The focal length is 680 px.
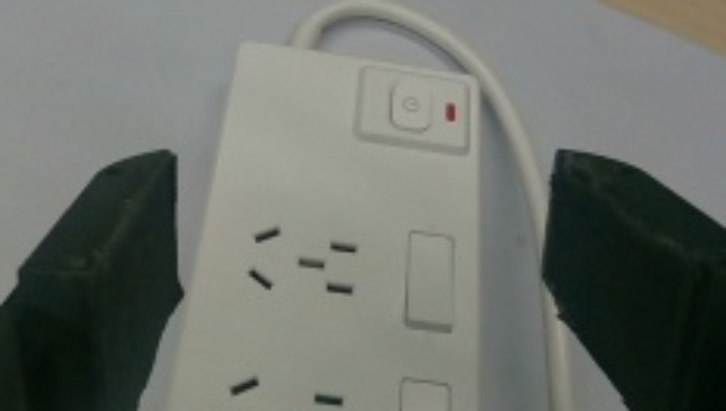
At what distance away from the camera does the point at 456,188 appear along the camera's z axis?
0.218 metres

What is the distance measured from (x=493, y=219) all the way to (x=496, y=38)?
0.080 meters

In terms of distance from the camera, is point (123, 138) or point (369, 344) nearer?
point (369, 344)

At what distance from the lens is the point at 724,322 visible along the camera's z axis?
73 millimetres

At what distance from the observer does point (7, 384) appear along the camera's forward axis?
2.29 inches

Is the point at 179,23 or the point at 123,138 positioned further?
the point at 179,23

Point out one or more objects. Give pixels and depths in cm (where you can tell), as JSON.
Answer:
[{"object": "cord", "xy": [531, 191]}, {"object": "power strip", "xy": [328, 312], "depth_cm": 19.5}, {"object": "switch", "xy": [409, 110], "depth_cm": 22.4}]

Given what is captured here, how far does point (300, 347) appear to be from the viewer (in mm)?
190

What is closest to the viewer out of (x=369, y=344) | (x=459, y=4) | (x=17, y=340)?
(x=17, y=340)

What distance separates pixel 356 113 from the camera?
0.728 ft

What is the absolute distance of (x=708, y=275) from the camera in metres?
0.072

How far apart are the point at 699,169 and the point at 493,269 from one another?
0.096 metres

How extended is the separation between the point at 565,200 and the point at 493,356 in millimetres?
139

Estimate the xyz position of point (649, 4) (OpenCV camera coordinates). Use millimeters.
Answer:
(135, -96, 328)

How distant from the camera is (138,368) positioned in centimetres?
7.8

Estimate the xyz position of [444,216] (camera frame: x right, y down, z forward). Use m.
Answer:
(0.024, 0.003, 0.214)

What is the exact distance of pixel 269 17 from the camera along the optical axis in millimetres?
261

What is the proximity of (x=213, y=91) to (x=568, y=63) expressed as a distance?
0.142 metres
